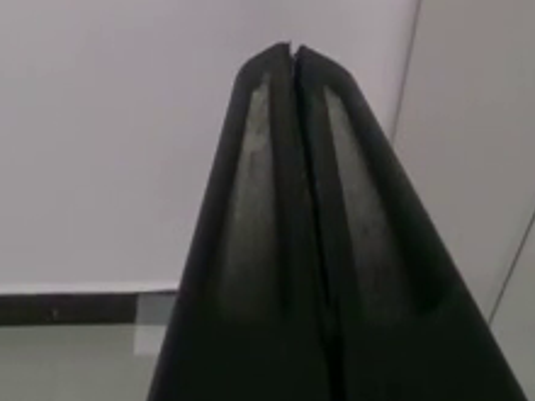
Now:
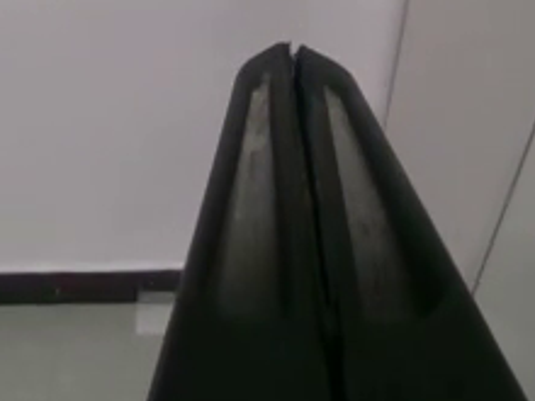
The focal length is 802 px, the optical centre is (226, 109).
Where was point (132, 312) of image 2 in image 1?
[130, 333]
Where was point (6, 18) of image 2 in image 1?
[0, 38]
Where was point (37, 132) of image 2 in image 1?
[33, 153]
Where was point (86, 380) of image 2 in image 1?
out of view
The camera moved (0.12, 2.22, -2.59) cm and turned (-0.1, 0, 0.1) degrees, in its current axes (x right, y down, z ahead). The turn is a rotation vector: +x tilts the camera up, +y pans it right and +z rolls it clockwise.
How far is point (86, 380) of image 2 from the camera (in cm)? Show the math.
In image 1: out of view, so can't triangulate
Estimated depth ≈ 108.1 cm
